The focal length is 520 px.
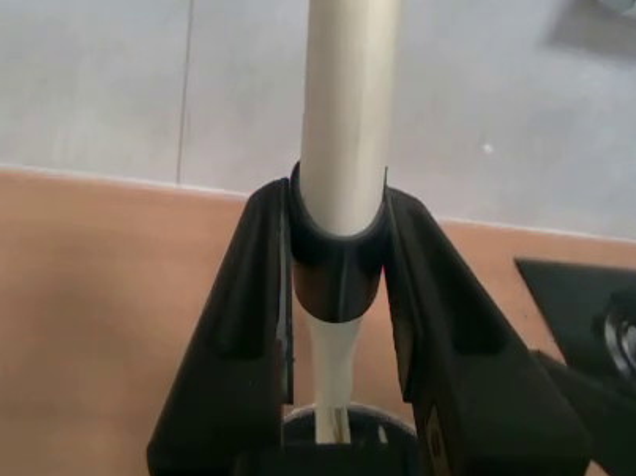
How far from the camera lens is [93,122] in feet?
2.23

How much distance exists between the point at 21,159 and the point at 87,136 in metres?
0.10

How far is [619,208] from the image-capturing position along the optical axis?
93.2 centimetres

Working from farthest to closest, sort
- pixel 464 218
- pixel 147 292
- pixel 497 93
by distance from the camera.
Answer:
pixel 464 218
pixel 497 93
pixel 147 292

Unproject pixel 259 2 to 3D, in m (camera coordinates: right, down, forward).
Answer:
(-0.068, -0.274, 0.587)

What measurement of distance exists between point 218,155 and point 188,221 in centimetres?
12.1

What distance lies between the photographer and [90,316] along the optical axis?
1.745 feet

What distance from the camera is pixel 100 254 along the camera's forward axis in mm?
594

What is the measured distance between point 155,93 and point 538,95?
52.7 cm

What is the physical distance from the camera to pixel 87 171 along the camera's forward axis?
0.72 meters

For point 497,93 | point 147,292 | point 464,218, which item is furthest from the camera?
point 464,218

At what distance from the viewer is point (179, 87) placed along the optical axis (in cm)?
65.7

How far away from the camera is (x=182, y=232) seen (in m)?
0.66

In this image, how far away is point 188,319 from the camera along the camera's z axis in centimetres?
56.4

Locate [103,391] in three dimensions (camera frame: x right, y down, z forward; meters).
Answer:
(-0.203, 0.145, 0.478)

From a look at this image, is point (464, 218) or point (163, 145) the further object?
point (464, 218)

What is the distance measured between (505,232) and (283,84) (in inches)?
18.26

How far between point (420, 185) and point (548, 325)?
0.28 meters

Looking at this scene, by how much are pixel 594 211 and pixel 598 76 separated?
0.973 ft

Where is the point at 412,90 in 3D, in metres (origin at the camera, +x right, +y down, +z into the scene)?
(0.128, -0.200, 0.696)

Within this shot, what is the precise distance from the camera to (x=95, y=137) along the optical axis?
698 millimetres

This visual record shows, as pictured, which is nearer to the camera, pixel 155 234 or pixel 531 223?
pixel 155 234

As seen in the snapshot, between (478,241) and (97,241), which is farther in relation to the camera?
(478,241)
